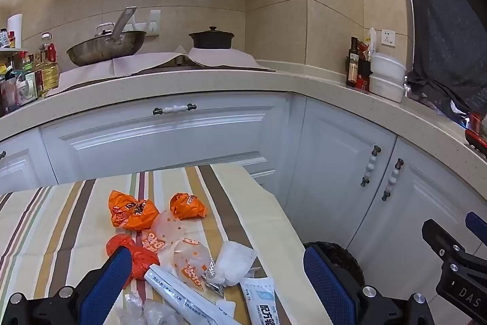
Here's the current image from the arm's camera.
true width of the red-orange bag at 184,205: 3.9 centimeters
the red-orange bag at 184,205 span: 5.6 centimeters
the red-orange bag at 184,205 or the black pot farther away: the black pot
